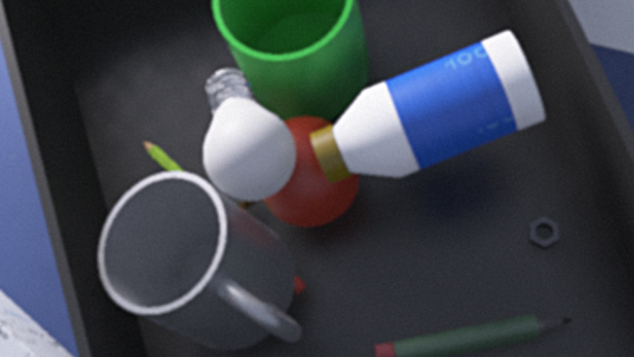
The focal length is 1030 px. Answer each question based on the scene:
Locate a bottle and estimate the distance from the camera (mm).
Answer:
(434, 113), 545 mm

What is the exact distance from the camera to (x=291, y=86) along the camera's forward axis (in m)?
0.61

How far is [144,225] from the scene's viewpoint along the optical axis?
58.7 centimetres

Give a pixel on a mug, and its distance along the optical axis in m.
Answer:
(290, 15), 0.688 m

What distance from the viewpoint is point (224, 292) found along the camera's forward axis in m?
0.53

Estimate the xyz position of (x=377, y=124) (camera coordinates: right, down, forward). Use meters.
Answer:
(0.032, -0.028, 0.549)

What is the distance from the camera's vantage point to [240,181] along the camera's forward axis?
21.82 inches

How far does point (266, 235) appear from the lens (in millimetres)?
583

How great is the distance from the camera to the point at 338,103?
2.137 feet

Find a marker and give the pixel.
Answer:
(465, 341)

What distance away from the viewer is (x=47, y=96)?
0.62 m

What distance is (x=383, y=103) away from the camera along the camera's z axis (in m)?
0.55
